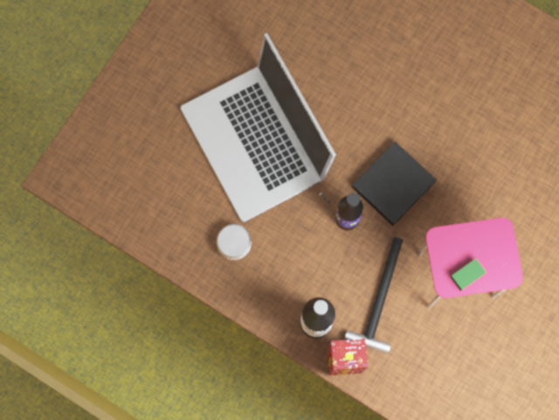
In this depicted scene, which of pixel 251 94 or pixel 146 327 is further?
pixel 146 327

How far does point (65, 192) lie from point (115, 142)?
0.585 feet

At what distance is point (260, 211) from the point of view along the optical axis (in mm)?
2971

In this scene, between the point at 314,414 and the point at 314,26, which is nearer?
the point at 314,26

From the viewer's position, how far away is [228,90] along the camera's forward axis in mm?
3035

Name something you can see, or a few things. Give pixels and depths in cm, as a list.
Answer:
- block (468,275): 264.7 cm
- laptop (260,136): 301.0 cm

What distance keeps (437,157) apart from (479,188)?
0.133 m

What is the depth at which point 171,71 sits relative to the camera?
10.030 ft

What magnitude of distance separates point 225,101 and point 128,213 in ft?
1.227

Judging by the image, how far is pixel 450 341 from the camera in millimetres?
2919

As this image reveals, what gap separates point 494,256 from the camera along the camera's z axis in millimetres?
2684

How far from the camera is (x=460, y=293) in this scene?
104.97 inches

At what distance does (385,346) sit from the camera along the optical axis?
288.9 cm

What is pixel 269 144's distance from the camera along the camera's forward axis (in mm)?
3005

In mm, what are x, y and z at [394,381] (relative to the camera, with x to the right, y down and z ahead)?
(278, 414, 2898)

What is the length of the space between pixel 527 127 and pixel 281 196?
65.1 cm

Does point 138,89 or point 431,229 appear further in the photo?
point 138,89

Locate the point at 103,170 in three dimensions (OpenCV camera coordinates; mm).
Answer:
(-442, -100, 3002)
